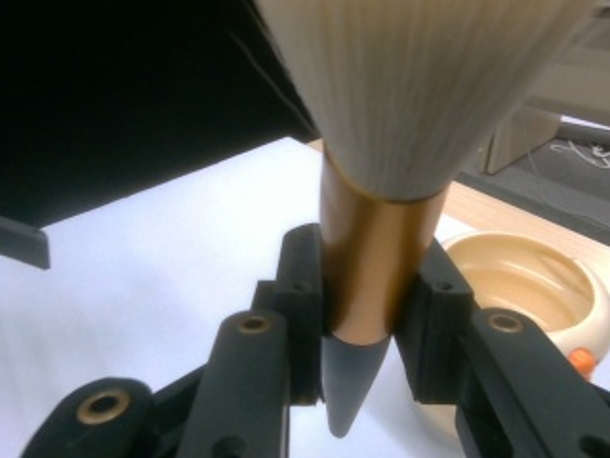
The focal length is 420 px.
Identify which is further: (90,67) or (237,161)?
(90,67)

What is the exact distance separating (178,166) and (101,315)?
559 mm

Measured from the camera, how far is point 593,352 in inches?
7.39

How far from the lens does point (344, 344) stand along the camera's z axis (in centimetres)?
9.5

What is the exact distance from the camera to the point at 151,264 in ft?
1.324

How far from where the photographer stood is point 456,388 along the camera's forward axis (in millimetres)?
79

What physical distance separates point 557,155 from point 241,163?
1.818 m

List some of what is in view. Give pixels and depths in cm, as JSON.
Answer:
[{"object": "holder", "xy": [532, 287], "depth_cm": 25.6}, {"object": "brush", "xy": [374, 258], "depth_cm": 7.5}]

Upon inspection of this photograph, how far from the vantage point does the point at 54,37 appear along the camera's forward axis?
0.662m

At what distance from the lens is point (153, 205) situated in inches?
19.34

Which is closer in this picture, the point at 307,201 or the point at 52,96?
the point at 307,201

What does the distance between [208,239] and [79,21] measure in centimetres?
49.9

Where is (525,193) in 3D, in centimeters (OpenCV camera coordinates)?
(88.8, -14.2, 164.0)

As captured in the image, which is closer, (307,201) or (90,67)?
(307,201)

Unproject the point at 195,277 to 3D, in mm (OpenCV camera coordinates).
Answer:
(-101, 45, 385)

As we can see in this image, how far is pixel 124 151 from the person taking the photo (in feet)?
2.619

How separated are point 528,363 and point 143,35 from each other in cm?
83.5

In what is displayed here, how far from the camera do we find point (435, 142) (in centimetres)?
5.6
